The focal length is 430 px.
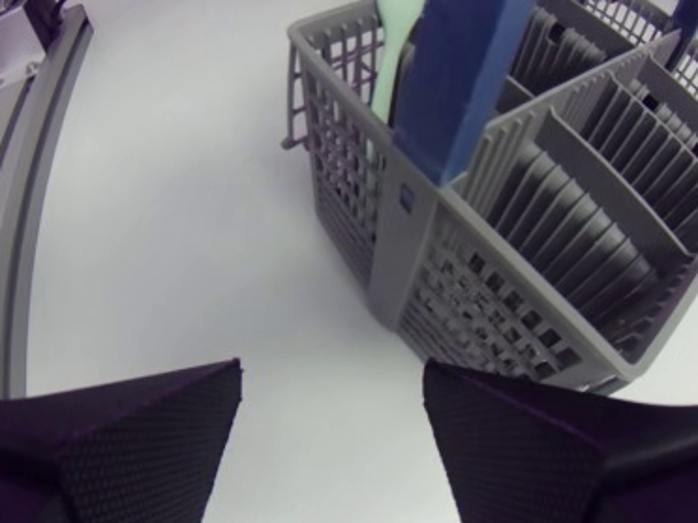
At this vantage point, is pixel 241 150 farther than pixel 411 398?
Yes

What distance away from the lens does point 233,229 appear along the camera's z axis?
0.761 feet

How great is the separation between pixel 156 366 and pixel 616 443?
0.662 ft

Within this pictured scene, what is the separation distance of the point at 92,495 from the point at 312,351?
0.160 m

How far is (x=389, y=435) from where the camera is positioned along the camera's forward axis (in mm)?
185

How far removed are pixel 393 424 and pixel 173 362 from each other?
11.1 centimetres

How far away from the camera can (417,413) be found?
19.0 centimetres

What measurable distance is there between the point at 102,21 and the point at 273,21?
0.204m

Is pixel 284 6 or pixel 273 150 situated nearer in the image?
pixel 273 150

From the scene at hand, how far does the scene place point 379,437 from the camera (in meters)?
0.184

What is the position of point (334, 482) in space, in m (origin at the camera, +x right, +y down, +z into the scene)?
(-0.006, 0.100, 0.174)

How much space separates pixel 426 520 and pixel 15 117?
14.56 inches

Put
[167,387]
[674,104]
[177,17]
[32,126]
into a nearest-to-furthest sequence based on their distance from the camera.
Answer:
[167,387], [674,104], [32,126], [177,17]

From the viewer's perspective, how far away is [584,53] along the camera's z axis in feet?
0.653

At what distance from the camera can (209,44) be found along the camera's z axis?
12.43 inches

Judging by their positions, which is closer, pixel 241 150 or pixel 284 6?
pixel 241 150

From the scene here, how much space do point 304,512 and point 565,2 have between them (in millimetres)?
301

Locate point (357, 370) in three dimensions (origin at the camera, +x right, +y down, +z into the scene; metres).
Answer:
(0.004, 0.052, 0.199)

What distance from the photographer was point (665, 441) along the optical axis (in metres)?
0.043

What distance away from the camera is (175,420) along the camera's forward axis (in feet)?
0.232

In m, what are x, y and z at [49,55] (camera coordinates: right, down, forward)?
(-0.249, -0.173, 0.261)

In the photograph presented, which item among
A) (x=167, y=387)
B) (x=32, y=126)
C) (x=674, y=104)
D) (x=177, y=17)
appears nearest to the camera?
(x=167, y=387)

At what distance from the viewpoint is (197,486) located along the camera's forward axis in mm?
81
